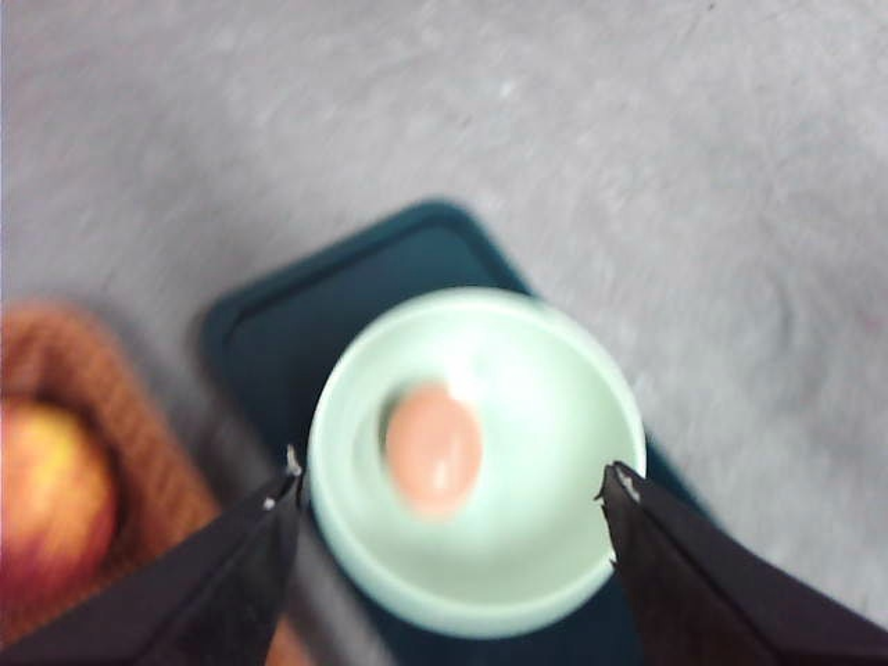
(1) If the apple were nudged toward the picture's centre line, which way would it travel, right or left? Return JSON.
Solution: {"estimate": "right"}
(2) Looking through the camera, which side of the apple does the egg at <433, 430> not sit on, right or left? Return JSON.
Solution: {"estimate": "left"}
